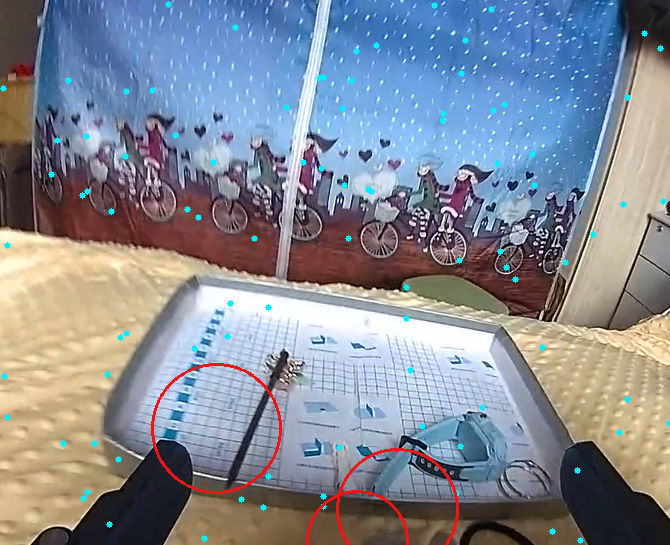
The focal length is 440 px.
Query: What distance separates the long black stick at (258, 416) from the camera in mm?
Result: About 296 mm from the camera.
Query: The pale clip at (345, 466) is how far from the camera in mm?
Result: Close to 299 mm.
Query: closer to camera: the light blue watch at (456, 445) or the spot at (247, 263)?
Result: Pretty sure it's the light blue watch at (456, 445).
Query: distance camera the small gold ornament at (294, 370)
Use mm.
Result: Looks like 389 mm.
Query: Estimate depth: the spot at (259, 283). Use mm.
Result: About 469 mm from the camera.
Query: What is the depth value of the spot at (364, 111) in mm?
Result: 960 mm or so.
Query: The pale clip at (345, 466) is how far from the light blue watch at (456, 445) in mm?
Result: I get 92 mm.
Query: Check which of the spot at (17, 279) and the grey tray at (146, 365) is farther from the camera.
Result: Probably the spot at (17, 279).
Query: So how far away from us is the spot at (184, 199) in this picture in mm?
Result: Maybe 1050 mm.
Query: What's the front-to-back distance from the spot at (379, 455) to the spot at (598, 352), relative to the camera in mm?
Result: 181 mm more distance.
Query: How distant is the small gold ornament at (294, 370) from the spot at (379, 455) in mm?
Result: Just about 113 mm.
